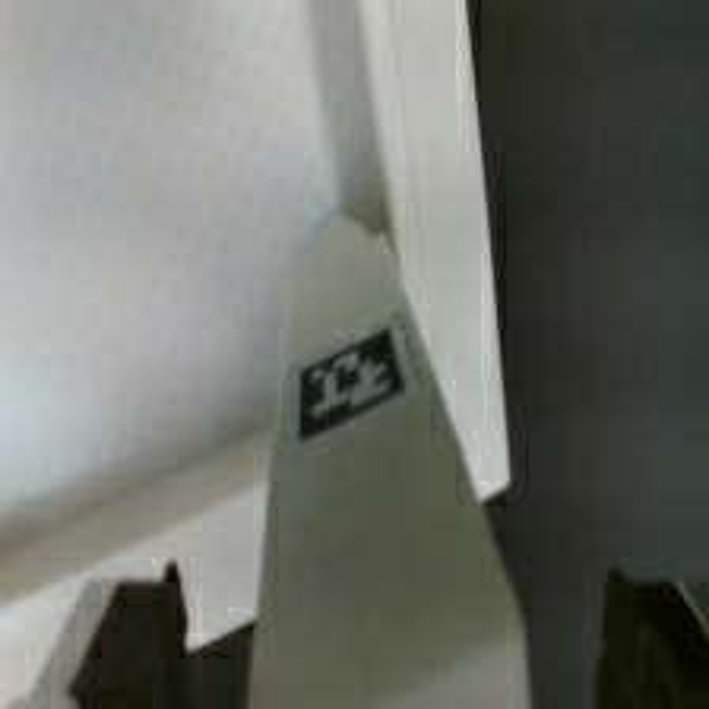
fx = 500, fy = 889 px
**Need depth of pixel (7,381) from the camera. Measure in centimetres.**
Looks like 17.4 cm.

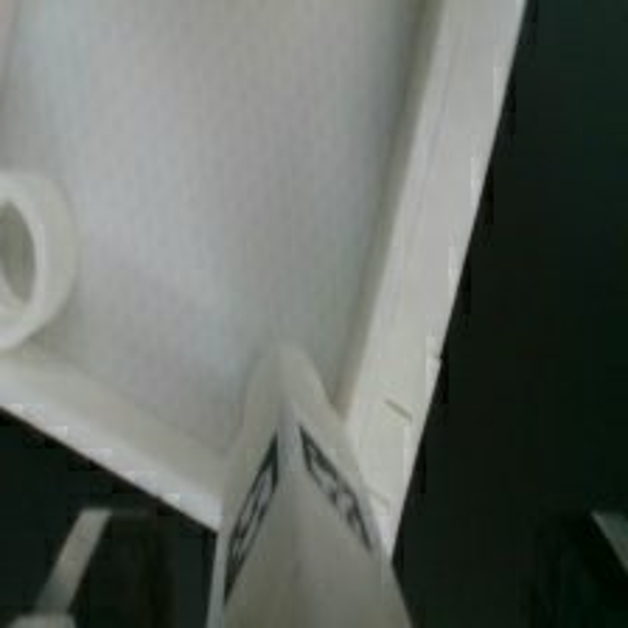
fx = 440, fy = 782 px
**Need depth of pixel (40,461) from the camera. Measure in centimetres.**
Looks like 17.9 cm.

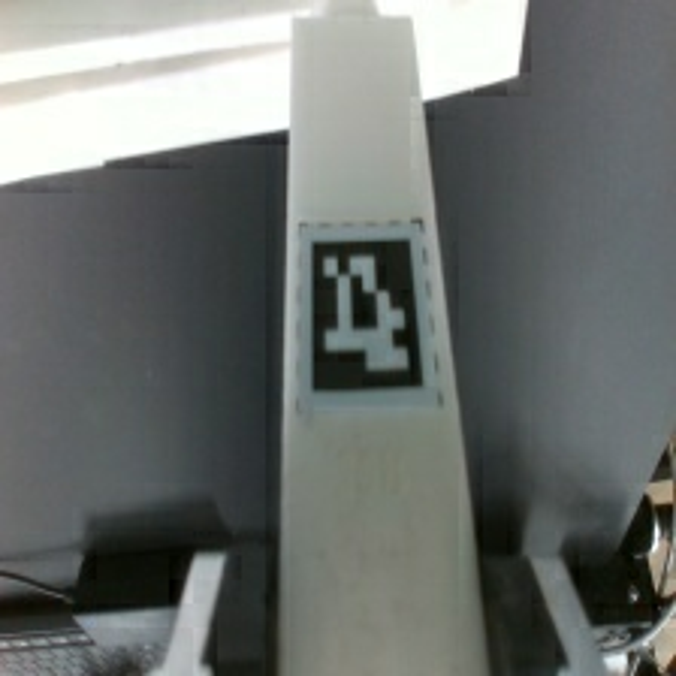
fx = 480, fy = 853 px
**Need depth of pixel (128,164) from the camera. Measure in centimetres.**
Looks like 24.6 cm.

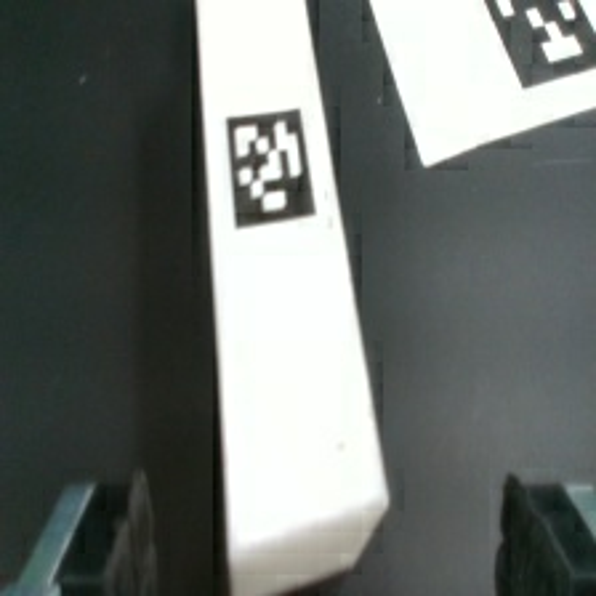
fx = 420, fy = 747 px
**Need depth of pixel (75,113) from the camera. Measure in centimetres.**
Looks like 14.1 cm.

